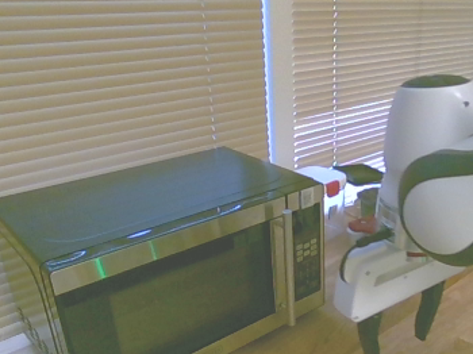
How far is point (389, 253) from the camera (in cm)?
57.7
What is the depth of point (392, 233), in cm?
57.5
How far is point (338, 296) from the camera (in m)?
0.59
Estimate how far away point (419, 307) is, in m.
0.70
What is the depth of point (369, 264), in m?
0.56
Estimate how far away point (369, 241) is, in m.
0.57
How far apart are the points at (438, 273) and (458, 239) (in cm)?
23.0
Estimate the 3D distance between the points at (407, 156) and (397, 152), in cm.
1.2
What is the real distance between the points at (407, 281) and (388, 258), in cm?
5.5
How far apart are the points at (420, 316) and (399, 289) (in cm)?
11.1
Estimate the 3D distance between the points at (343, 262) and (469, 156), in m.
0.19
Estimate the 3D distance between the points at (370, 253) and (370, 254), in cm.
0.2
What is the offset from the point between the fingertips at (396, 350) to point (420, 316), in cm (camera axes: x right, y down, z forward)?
3.2, -4.3, 0.5
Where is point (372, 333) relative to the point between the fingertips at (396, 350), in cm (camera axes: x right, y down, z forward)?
-3.8, -3.6, -6.9
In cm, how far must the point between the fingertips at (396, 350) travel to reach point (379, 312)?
10.5
